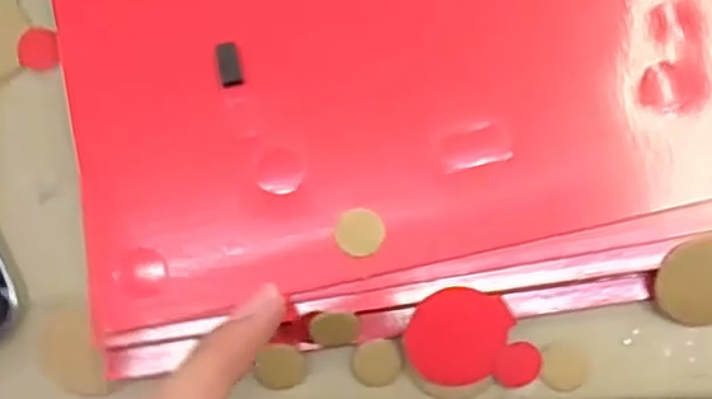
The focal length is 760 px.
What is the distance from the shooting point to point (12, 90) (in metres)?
0.237

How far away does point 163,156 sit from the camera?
0.213 meters

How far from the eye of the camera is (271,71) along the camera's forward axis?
0.719ft

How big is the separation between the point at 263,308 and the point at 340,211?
3.8cm

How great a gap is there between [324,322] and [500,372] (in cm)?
5.1

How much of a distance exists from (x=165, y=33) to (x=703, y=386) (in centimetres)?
18.3

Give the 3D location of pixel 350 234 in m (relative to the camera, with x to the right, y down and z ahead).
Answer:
(-0.002, 0.010, 0.208)

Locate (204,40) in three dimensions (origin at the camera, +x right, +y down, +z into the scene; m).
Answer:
(-0.044, -0.046, 0.221)

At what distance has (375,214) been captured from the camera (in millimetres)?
209

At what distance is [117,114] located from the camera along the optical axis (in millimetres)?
216

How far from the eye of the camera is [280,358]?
21.4 cm

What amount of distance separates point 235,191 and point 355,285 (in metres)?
0.042

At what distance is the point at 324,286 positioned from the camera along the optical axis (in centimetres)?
20.7

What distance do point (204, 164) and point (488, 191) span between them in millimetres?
79

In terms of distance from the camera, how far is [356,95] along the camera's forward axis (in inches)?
8.59

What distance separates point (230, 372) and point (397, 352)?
0.057 m

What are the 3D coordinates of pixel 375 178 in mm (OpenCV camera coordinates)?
(5, -6, 211)

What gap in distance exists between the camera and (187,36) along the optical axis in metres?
0.221
